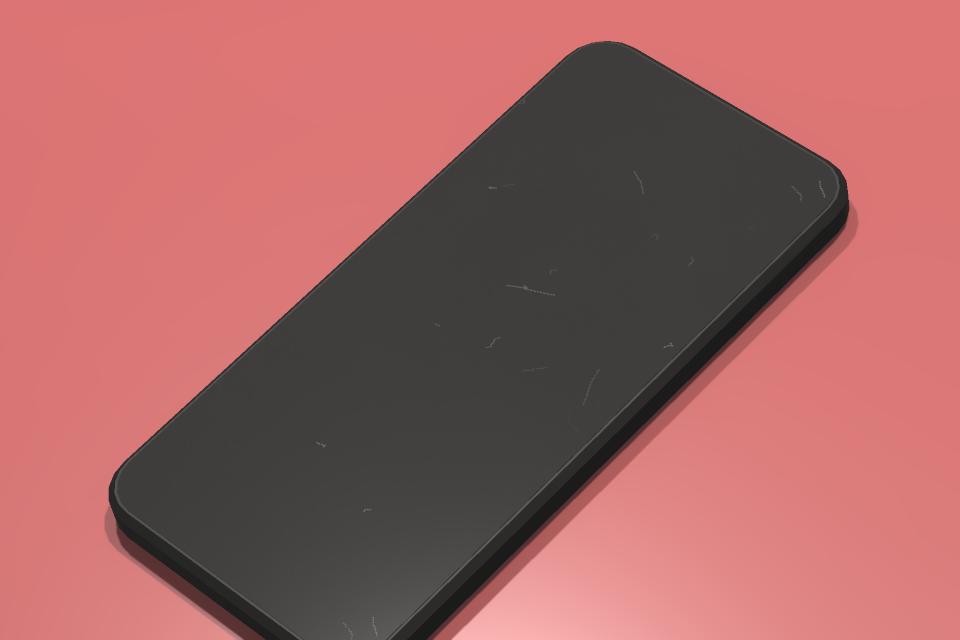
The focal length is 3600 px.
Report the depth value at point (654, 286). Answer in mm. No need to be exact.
677 millimeters
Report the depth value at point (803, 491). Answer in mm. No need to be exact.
654 millimeters
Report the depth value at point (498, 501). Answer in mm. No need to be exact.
651 millimeters
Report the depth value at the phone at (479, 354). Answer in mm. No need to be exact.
672 millimeters
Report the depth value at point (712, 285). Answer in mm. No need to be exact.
675 millimeters
